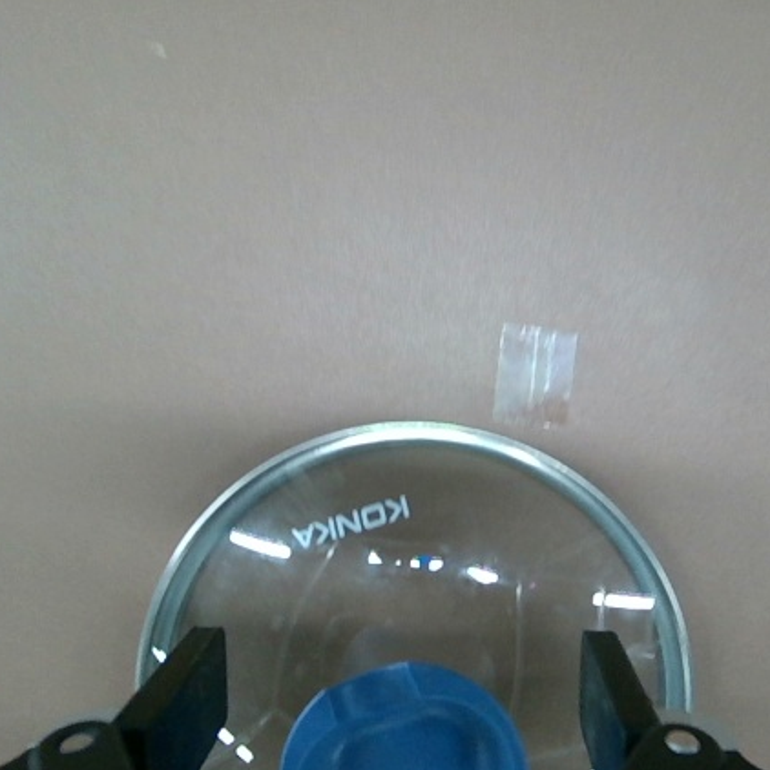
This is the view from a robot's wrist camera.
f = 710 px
The gap between the jaw tips and the lid at (x=405, y=533) is about 60 mm.
